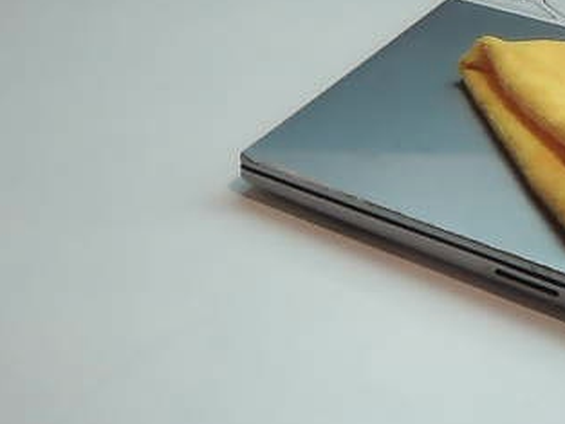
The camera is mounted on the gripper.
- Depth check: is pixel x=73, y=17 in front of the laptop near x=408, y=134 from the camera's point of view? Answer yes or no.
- No
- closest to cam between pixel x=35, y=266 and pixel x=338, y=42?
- Pixel x=35, y=266
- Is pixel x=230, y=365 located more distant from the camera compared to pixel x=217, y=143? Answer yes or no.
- No
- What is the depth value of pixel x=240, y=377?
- 28.4 centimeters
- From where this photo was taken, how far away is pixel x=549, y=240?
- 31.1 centimeters
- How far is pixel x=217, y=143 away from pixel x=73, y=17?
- 17.0 centimeters
